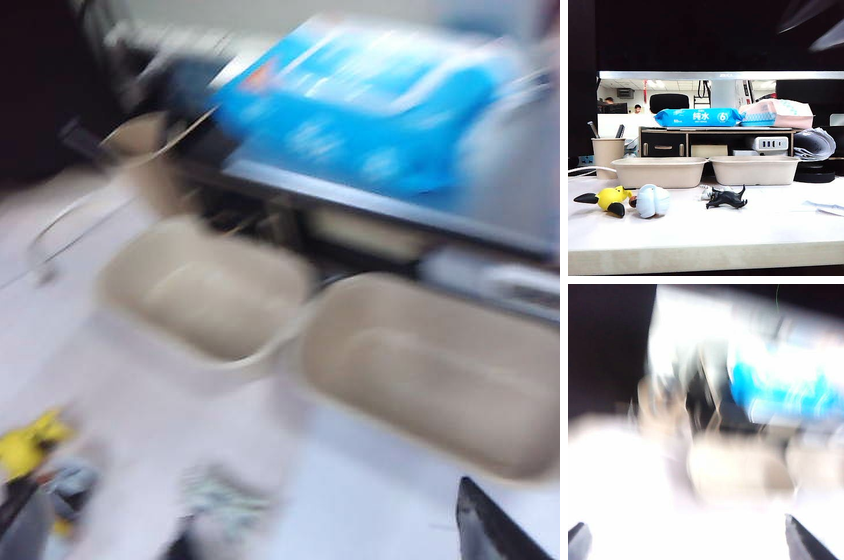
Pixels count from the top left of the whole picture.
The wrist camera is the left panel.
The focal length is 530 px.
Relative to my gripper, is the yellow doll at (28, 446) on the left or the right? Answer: From what I can see, left.
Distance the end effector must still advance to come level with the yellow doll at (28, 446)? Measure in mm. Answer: Still 192 mm.
